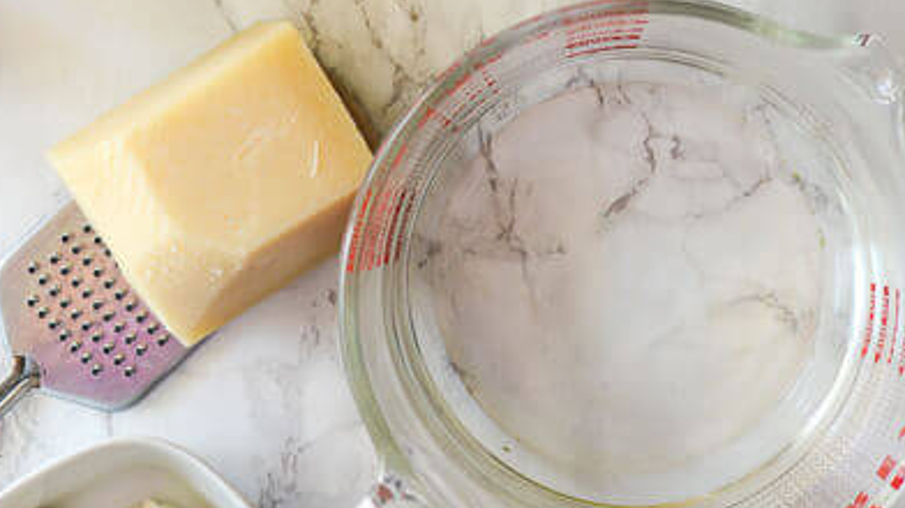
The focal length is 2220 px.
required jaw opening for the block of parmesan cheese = 56 mm
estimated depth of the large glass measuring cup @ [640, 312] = 540 mm
